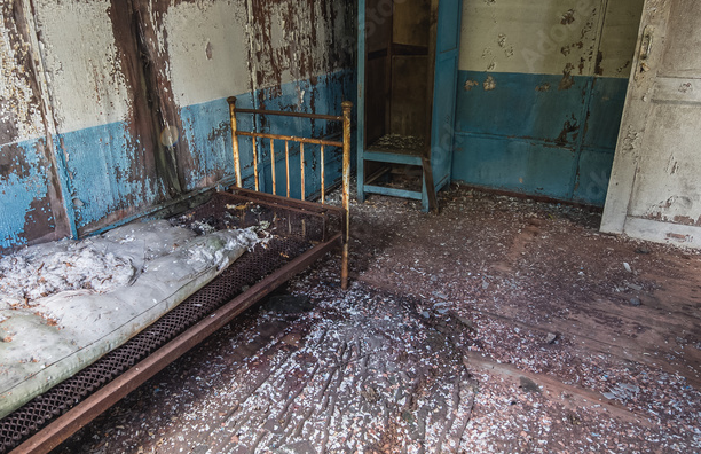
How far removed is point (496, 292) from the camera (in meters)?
3.20

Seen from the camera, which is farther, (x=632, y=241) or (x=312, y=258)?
(x=632, y=241)

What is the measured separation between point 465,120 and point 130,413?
3810 millimetres

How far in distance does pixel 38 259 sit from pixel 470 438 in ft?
6.58

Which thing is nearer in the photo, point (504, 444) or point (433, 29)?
point (504, 444)

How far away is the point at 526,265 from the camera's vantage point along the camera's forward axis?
3.55 m

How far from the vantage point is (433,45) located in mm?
4021

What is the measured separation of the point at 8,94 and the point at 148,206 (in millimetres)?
987

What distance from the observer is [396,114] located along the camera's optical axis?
5110 mm

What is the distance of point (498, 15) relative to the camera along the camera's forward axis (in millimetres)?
4433

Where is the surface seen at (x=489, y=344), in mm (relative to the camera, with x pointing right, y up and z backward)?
(670, -586, -2721)

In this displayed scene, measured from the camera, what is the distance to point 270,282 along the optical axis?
7.86ft

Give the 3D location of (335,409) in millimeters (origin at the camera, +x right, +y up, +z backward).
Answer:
(-83, -770, -2194)

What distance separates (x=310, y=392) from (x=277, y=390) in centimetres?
15

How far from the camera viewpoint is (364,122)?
4.32 m

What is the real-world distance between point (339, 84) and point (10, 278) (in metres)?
3.54

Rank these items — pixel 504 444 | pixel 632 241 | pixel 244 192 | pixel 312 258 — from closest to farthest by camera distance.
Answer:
pixel 504 444 < pixel 312 258 < pixel 244 192 < pixel 632 241

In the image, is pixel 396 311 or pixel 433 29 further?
pixel 433 29

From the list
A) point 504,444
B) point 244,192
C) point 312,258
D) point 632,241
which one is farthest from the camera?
point 632,241

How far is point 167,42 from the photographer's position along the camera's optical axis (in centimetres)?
285

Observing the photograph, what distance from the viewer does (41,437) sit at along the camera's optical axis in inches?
56.8

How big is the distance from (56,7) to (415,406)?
2462 millimetres

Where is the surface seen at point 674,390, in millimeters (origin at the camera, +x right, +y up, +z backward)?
(1367, -702, -2476)
